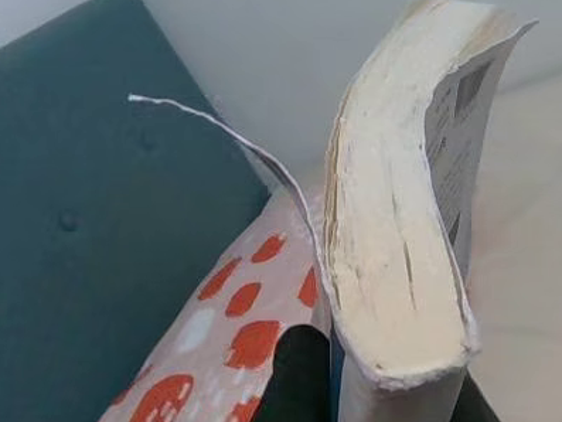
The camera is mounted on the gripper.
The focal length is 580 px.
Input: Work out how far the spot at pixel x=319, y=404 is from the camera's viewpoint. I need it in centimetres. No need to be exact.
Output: 7 cm
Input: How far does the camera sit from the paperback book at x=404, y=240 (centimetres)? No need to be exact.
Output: 7 cm
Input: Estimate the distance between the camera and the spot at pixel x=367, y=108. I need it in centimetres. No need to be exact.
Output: 8 cm
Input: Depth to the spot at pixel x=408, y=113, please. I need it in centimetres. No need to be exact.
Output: 8 cm
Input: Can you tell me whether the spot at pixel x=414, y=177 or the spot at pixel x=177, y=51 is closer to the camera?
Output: The spot at pixel x=414, y=177
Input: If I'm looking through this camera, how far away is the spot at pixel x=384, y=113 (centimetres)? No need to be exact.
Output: 8 cm
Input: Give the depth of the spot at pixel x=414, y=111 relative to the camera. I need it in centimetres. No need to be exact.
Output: 8 cm
